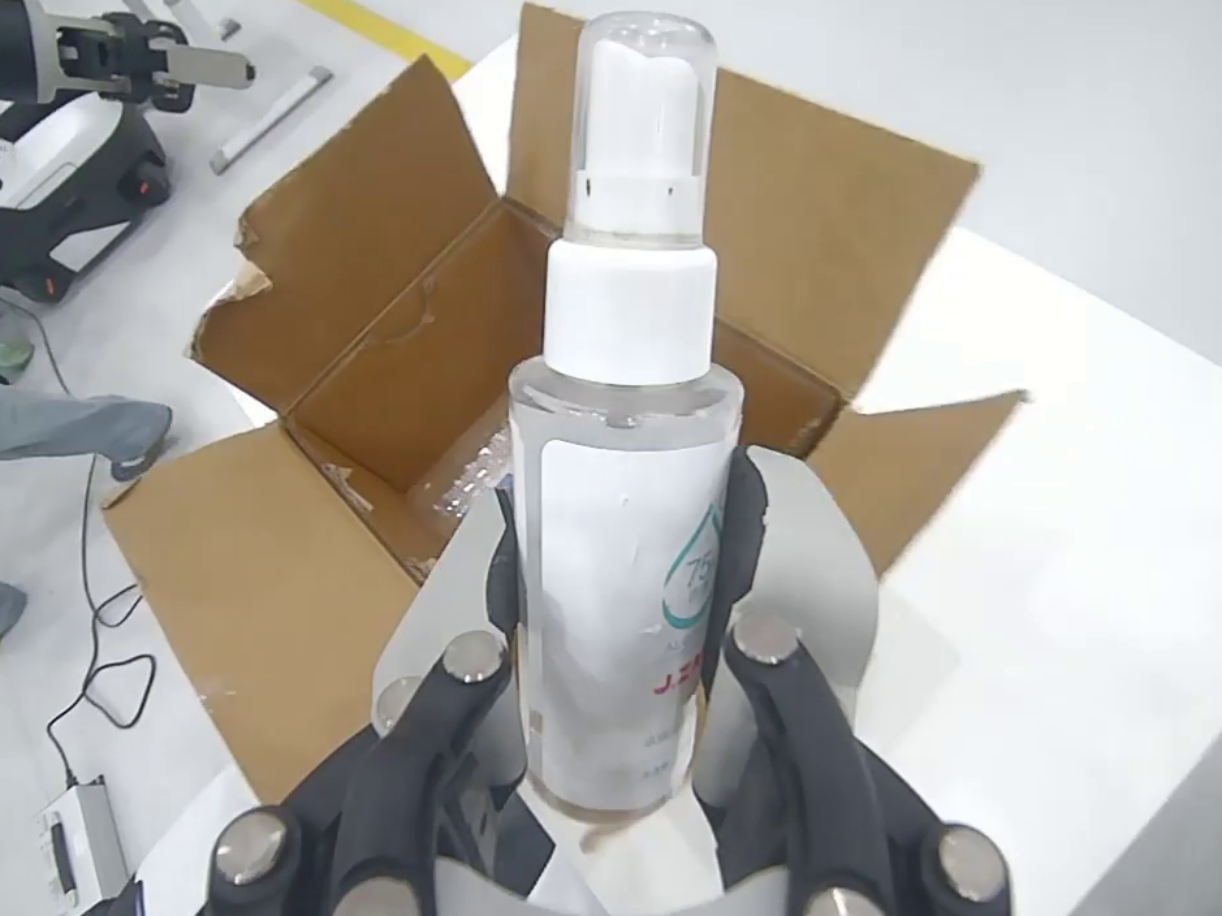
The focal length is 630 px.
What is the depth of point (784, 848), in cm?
6.8
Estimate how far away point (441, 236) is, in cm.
43.7
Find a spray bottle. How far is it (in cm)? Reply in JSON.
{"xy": [624, 420], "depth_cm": 9.7}
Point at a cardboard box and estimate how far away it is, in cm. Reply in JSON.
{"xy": [385, 301], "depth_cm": 43.3}
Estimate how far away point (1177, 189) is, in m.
1.146
